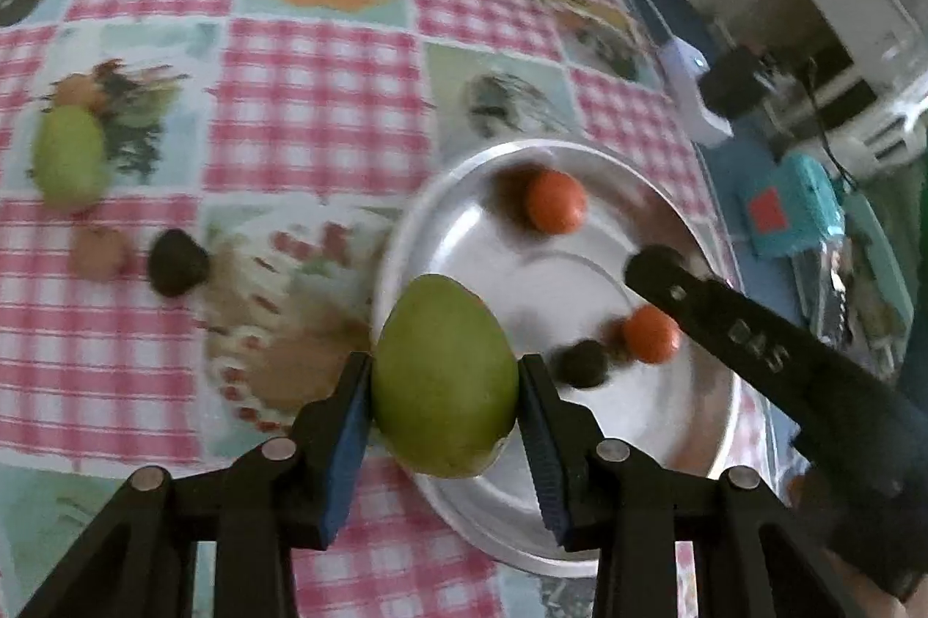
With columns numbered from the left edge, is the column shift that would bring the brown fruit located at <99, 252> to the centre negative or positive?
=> positive
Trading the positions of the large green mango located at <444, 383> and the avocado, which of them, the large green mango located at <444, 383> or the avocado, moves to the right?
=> the avocado
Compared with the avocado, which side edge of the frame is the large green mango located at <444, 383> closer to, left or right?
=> right
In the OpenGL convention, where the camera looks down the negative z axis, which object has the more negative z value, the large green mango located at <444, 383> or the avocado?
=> the avocado
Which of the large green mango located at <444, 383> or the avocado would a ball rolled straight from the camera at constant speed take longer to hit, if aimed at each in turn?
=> the avocado
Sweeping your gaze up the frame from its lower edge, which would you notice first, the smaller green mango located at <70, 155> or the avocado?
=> the avocado
